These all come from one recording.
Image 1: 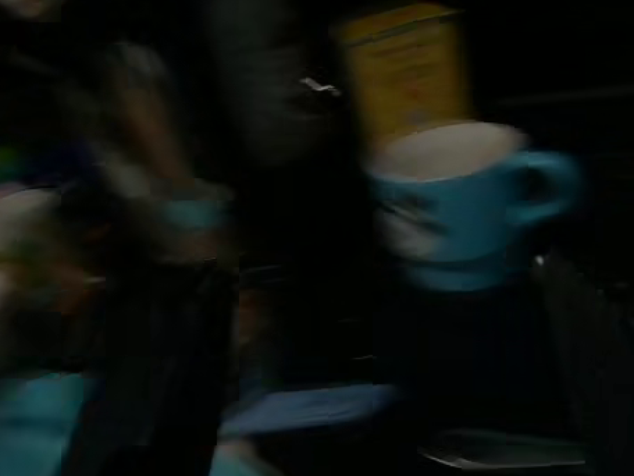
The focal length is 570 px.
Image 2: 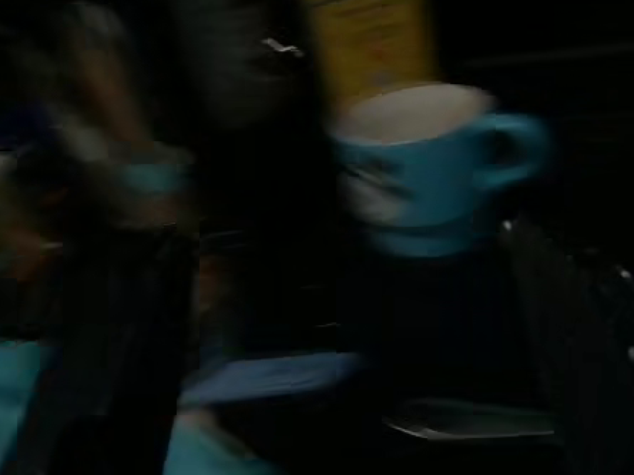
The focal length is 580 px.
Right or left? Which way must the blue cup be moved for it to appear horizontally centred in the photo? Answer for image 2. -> left
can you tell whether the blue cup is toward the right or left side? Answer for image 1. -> right
